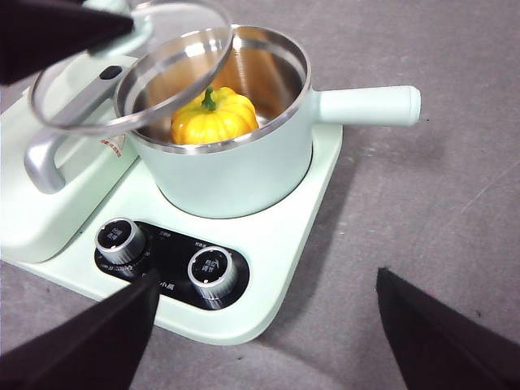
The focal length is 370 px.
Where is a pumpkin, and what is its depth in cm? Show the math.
Location: (213, 116)
Opposite edges: (170, 123), (254, 106)
Size in pixels = √((254 − 170)² + (123 − 106)²) = 86 px
Physical size ≈ 7.5 cm
Depth = focal length × physical size / size in pixels = 370 × 7.5 / 86 = 32.3 cm
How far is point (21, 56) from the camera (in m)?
0.199
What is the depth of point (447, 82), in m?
0.463
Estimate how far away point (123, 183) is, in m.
0.348
